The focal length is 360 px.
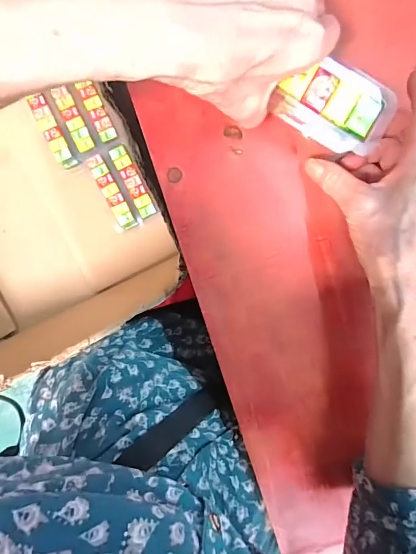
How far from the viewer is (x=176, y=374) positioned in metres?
0.36

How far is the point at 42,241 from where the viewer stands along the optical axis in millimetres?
646

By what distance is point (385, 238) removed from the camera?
23.7 centimetres

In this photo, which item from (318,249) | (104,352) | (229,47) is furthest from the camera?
(104,352)

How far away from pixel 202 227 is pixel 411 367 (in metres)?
0.18

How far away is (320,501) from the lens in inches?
13.07

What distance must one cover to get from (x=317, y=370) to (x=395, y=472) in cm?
9.1

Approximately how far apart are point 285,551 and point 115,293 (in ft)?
1.53

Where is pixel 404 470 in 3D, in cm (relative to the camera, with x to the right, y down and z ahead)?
(13.4, 13.2, 24.3)

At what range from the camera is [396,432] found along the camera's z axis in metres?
0.25

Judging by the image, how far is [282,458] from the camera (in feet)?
1.06

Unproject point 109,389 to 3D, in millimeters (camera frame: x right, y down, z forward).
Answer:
(-90, 103, 327)

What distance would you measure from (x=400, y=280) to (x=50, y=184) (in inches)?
22.70

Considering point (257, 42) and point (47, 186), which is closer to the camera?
point (257, 42)

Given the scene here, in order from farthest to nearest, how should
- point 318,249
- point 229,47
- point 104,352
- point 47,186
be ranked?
1. point 47,186
2. point 104,352
3. point 318,249
4. point 229,47

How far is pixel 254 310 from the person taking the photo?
29.7 centimetres

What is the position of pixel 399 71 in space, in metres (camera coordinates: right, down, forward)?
(0.151, -0.162, 0.281)

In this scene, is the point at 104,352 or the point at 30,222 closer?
the point at 104,352

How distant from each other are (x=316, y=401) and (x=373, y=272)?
13.5 centimetres

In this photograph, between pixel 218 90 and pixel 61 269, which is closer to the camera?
pixel 218 90

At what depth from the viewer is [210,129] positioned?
27.7 centimetres

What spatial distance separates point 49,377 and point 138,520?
21.0cm

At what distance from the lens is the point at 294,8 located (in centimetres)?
19.0
